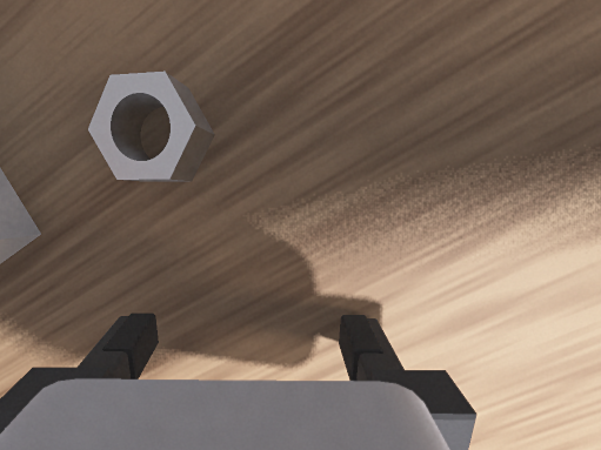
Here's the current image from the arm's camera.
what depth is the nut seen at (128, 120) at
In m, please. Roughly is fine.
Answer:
Approx. 0.14m.
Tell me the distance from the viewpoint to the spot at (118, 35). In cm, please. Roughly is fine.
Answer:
Approx. 15cm.
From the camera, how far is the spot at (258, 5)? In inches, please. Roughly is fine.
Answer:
Approx. 6in.
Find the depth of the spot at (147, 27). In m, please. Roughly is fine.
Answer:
Approx. 0.15m.
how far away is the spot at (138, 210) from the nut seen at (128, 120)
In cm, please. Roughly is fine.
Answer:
Approx. 4cm.
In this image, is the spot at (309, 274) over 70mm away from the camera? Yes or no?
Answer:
Yes.
